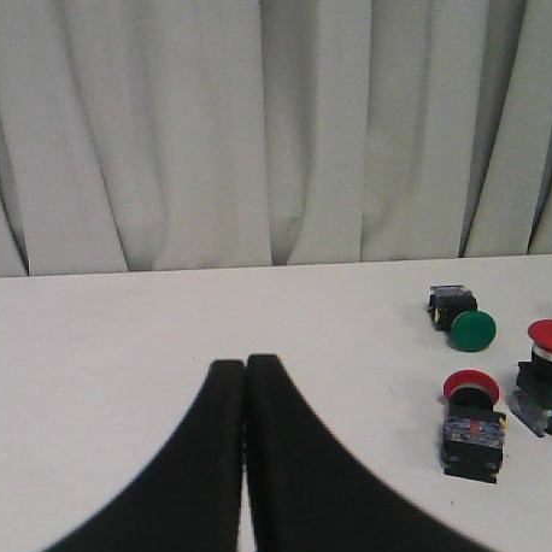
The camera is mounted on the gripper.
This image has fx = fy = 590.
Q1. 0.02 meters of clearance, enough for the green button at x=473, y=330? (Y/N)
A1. N

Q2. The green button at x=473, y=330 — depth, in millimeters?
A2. 529 millimeters

